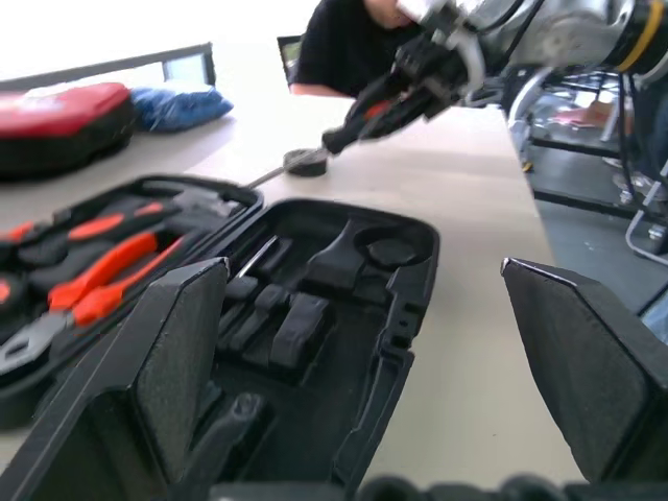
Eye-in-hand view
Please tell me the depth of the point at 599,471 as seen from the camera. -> The point at 599,471 appears at a camera distance of 7 cm.
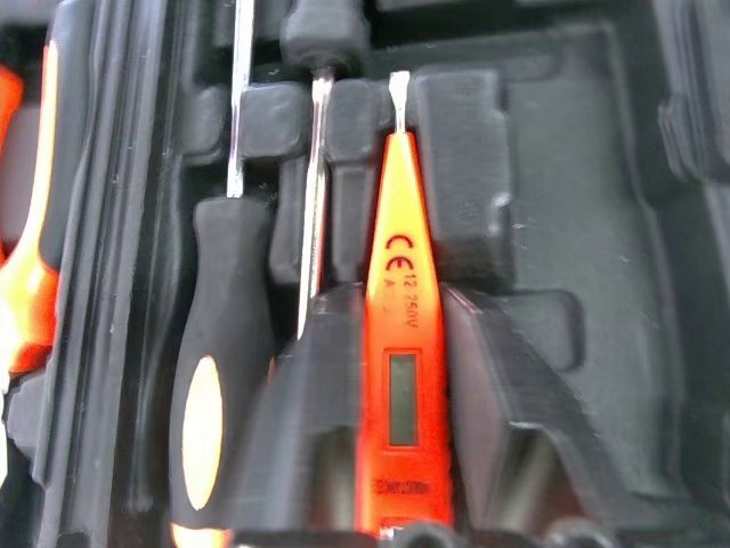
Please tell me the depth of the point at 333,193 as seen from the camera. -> The point at 333,193 appears at a camera distance of 11 cm.
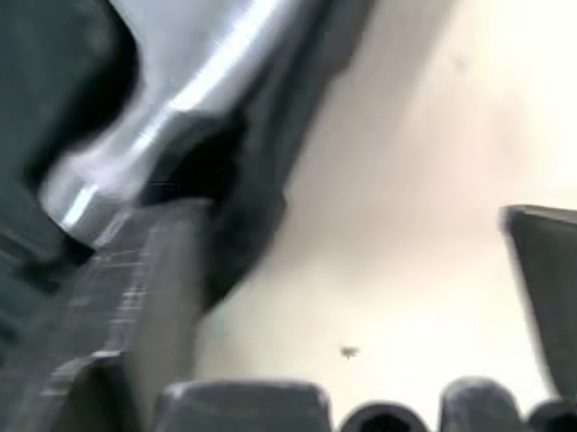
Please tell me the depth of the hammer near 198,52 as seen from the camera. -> The hammer near 198,52 appears at a camera distance of 11 cm.
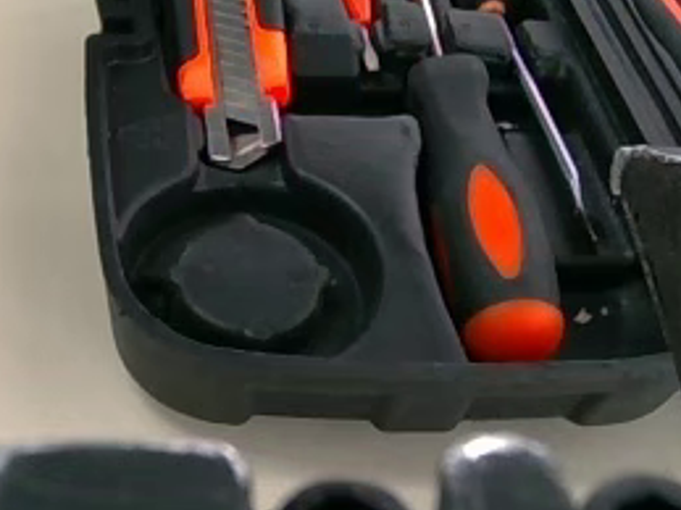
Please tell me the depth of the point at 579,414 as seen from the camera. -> The point at 579,414 appears at a camera distance of 24 cm.
